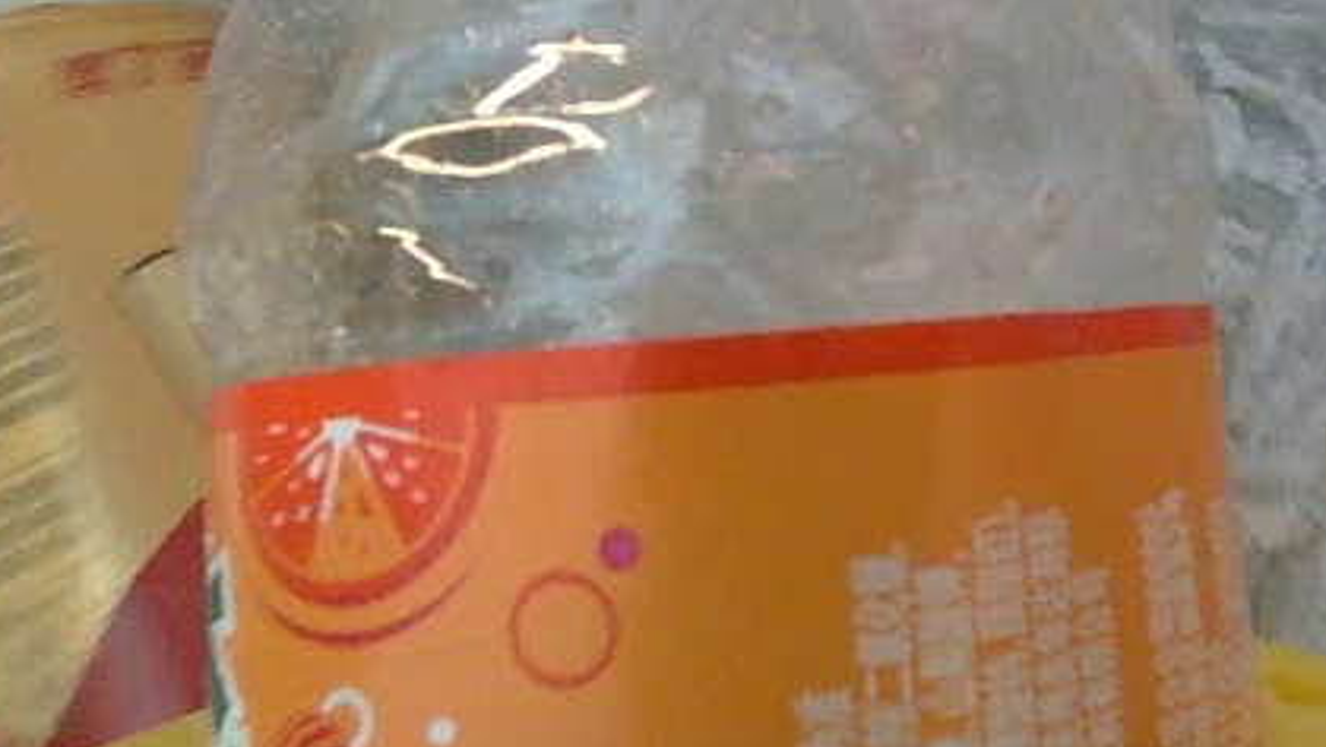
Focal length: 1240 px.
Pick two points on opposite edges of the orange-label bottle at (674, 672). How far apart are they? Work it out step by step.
True span ≈ 4.9 cm
Endpoints: (213, 696), (1249, 644)
Span in pixels = √((1249 - 213)² + (696 - 644)²) = 1037 px
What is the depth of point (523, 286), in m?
0.057
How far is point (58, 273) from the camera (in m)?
0.130
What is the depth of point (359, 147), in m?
0.061
